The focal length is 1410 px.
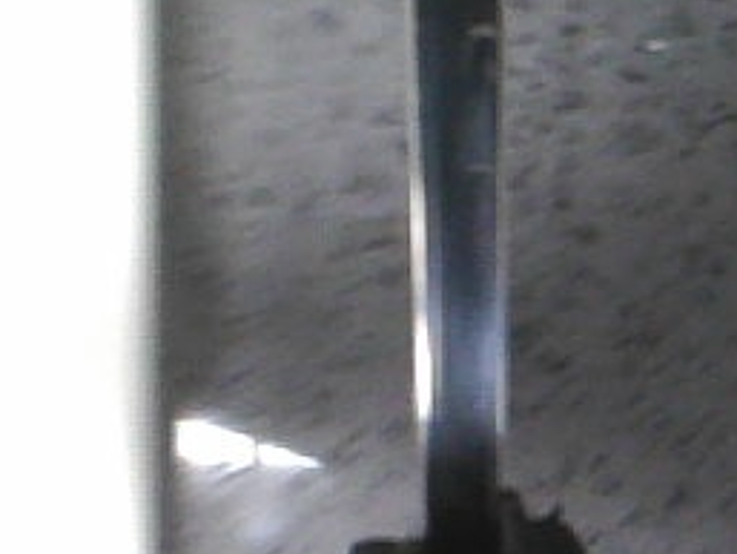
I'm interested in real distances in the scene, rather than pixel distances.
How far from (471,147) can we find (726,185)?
8.6 centimetres

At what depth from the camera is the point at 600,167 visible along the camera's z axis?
0.597 ft

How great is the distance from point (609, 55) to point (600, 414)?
47 mm

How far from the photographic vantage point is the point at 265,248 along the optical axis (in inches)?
7.28

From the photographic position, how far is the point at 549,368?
18.6 centimetres

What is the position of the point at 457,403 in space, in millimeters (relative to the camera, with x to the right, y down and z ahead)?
(7, 10, 113)

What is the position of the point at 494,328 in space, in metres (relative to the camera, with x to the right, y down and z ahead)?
(0.010, 0.004, 0.111)

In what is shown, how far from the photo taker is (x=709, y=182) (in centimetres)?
18.2

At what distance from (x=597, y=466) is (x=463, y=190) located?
91 mm

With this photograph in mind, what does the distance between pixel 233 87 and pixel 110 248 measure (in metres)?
0.026

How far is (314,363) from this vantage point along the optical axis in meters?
0.187

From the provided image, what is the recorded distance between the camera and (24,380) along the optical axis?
0.187m

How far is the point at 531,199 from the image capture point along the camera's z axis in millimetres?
183

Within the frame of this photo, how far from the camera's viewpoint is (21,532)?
7.49 inches

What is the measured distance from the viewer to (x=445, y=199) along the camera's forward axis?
10.7cm

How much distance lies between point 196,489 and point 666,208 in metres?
0.073

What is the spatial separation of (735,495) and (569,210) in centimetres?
4.5

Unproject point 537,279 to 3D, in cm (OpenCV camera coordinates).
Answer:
(2.2, 0.0, 18.5)
